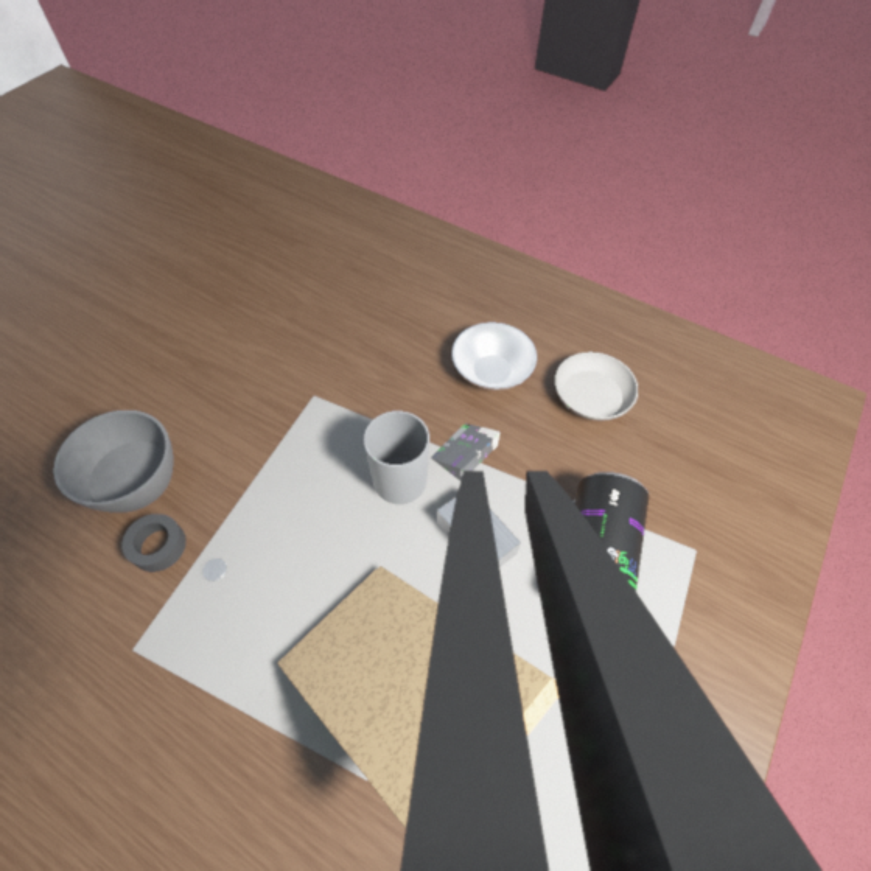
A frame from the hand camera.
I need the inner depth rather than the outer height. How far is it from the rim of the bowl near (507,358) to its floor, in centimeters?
3
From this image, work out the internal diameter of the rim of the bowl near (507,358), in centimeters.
9
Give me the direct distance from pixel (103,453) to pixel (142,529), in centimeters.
11
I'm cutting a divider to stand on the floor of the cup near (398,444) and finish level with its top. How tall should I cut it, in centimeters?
8
